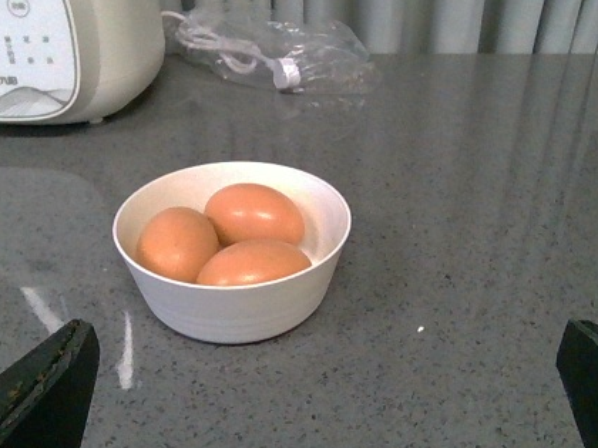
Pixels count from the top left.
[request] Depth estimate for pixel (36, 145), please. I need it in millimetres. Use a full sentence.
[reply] Seen from the camera, pixel (36, 145) lies at a depth of 470 millimetres.
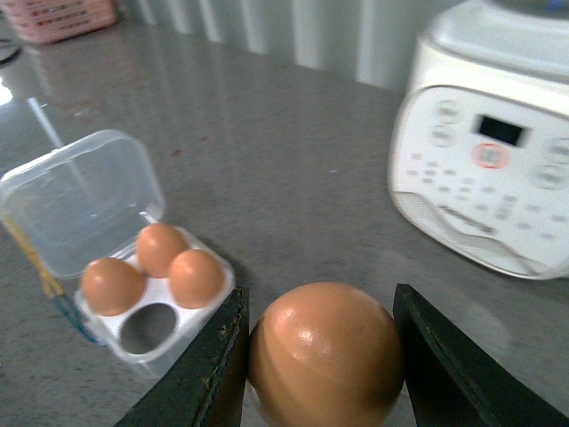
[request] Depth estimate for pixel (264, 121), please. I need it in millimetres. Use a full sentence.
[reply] Seen from the camera, pixel (264, 121) lies at a depth of 532 millimetres.
